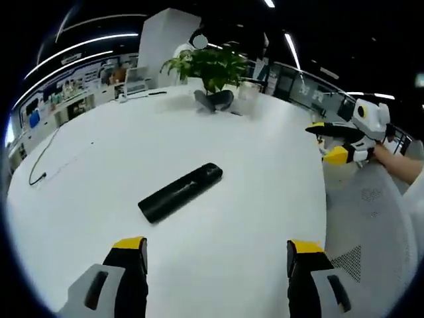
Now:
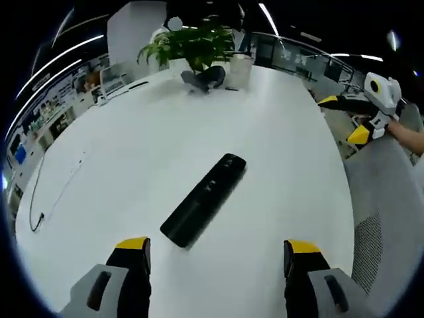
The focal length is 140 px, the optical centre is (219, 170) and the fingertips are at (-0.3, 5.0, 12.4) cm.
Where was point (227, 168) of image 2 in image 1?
[208, 175]
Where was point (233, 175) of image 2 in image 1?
[209, 180]
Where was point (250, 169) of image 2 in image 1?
[225, 178]
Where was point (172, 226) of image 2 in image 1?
[149, 205]
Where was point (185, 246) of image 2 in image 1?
[152, 222]
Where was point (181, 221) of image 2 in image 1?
[159, 204]
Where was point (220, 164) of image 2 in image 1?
[201, 170]
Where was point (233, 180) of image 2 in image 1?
[207, 184]
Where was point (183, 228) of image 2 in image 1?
[157, 211]
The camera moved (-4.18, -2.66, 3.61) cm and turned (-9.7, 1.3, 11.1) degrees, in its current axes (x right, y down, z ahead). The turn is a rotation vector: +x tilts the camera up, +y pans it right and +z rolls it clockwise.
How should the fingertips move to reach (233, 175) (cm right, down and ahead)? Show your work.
Match in image 1: (209, 180)
Lens distortion: small
Without the rotation = (209, 180) rotated by (9.7, -1.3, -11.1) degrees = (206, 158)
Shift in x = 206 - 233 = -27 px
Pixels from centre = 206 - 219 = -13 px
Depth = (focal length × move right - pixels from centre × move ahead) / shift = (140 × (-4.18) - (-13) × 3.61) / (-27) = (-585.2 - (-46.93)) / (-27) = -538.27 / (-27) = 19.9 cm
Right of the camera = (x - centre x) × depth / focal length = (233 - 219) × 19.9 / 140 = 2.0 cm
Down from the camera = (y - centre y) × depth / focal length = (175 - 170) × 19.9 / 140 = 0.7 cm
Offset = (right, down, depth) - fingertips = (2.0, 0.7, 19.9) - (-0.3, 5.0, 12.4) = (2.3, -4.3, 7.5) cm
If I closed now, would that point be between the fingertips? no
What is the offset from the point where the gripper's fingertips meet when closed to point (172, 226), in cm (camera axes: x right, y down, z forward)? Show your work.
Match in image 1: (149, 205)
Lens distortion: noticeable, but triangulation still works here
Without the rotation = (149, 205) rotated by (9.7, -1.3, -11.1) degrees = (153, 194)
Shift in y = 194 - 226 = -32 px
Pixels from centre = 194 - 170 = 24 px
Depth = (focal length × move down - pixels from centre × move ahead) / shift = (140 × (-2.66) - 24 × 3.61) / (-32) = (-372.4 - 86.64) / (-32) = -459.04 / (-32) = 14.3 cm
Right of the camera ≈ -5.3 cm
Down from the camera ≈ 6.3 cm
Offset = (right, down, depth) - fingertips = (-5.3, 6.3, 14.3) - (-0.3, 5.0, 12.4) = (-5.0, 1.3, 1.9) cm
If I closed now, would that point be between the fingertips? no
